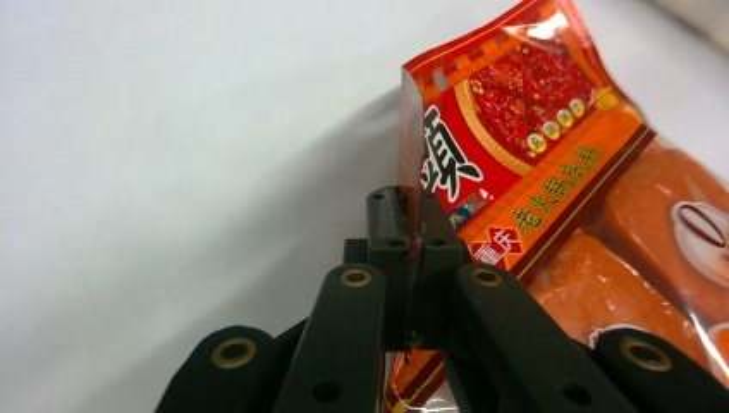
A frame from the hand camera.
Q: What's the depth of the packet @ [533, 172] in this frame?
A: About 13.2 cm.
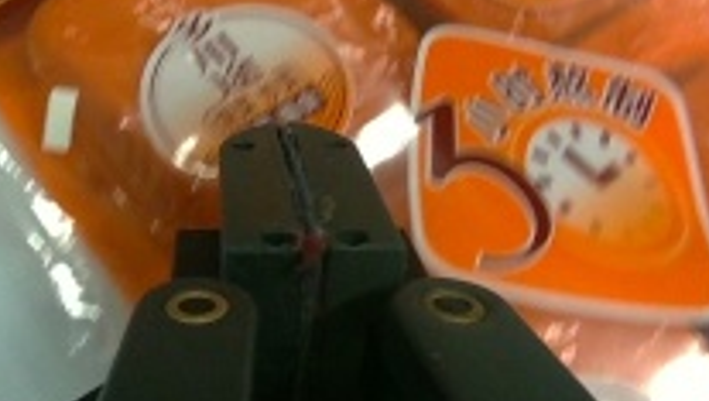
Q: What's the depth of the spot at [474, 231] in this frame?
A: About 10.5 cm.
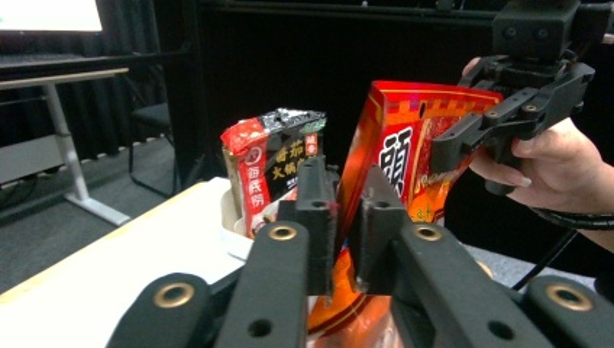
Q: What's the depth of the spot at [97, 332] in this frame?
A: About 34.8 cm.
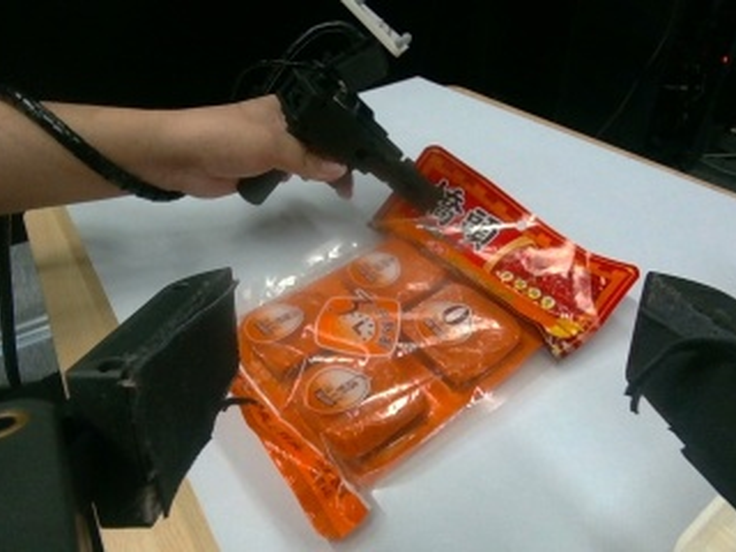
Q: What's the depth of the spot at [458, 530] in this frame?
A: About 23.3 cm.
